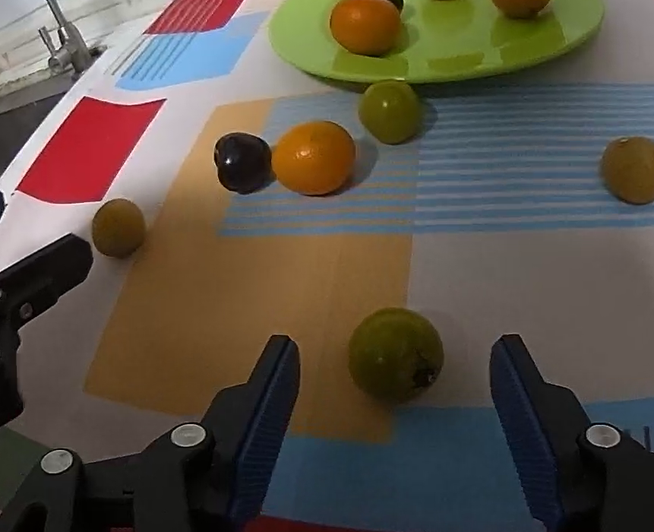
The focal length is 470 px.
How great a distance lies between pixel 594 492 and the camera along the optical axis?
6.1 cm

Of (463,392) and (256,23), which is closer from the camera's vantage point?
(463,392)

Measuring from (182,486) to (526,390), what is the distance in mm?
67

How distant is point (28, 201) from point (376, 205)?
0.223m

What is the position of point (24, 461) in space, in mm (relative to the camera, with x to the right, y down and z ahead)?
(-131, 85, 156)

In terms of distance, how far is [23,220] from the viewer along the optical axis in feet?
0.810

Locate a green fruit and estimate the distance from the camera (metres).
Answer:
(396, 355), 0.123 metres

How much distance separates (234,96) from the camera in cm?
26.8

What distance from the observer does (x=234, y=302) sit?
176mm

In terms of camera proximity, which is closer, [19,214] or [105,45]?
[19,214]

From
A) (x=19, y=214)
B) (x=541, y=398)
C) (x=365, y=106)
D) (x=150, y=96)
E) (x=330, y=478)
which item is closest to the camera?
(x=541, y=398)

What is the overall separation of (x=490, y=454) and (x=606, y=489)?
0.065 meters

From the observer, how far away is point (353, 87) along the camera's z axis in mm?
240

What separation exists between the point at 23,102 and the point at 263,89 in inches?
15.51

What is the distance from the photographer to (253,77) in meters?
0.278

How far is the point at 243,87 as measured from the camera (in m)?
0.272

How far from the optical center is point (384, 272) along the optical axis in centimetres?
16.7

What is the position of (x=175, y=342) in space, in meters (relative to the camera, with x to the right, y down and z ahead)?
(-0.059, 0.030, 0.173)
